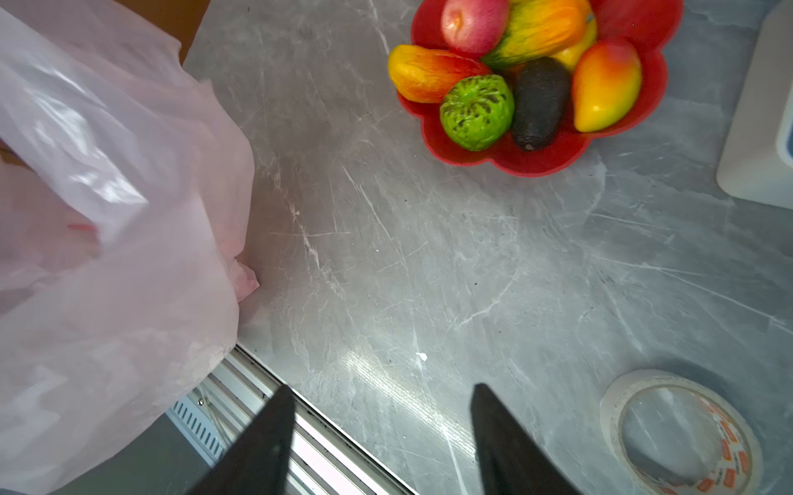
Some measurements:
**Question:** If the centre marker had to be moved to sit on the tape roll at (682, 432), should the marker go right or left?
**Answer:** Right.

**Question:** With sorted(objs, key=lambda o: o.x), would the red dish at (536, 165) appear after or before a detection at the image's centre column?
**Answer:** After.

